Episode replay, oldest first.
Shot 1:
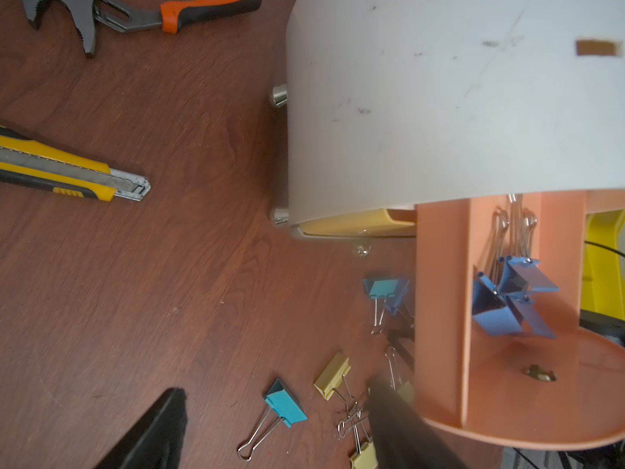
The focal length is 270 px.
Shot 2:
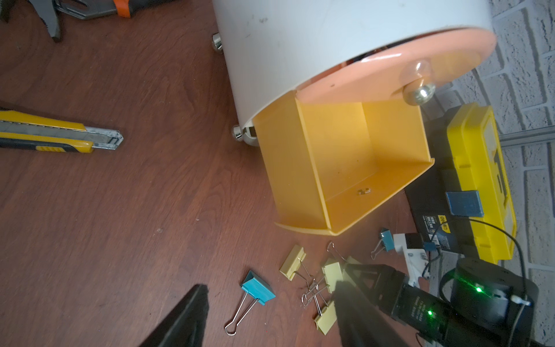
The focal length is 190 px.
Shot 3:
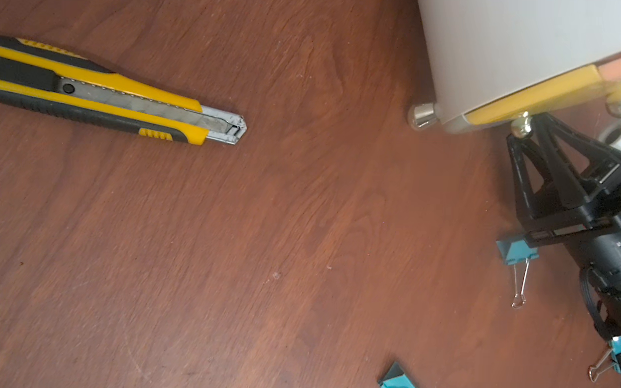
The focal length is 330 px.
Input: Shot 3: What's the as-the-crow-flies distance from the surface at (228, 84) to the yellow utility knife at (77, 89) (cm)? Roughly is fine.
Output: 9 centimeters.
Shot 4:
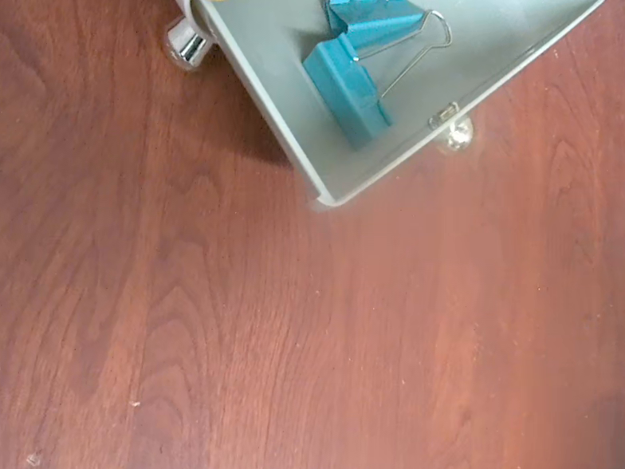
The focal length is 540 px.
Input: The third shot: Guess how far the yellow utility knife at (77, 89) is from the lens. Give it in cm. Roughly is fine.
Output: 22 centimeters.
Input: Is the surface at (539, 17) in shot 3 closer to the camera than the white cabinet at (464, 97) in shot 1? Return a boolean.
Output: False
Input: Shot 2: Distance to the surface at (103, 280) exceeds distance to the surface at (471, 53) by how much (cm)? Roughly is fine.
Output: 7 centimeters.
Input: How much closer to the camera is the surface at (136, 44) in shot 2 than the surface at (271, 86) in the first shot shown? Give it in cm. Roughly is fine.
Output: 7 centimeters.
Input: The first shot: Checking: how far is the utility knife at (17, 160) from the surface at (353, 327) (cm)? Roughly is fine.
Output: 38 centimeters.
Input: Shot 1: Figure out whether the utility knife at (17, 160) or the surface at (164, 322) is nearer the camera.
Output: The utility knife at (17, 160).
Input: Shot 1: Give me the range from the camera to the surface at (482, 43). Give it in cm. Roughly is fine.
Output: 13 centimeters.
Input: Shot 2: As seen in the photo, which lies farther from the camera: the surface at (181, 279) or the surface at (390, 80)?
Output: The surface at (181, 279).
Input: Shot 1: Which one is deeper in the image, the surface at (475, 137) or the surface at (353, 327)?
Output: The surface at (353, 327).
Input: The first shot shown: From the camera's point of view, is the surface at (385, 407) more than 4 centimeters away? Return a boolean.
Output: True
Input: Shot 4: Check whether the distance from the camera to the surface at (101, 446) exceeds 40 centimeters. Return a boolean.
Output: False
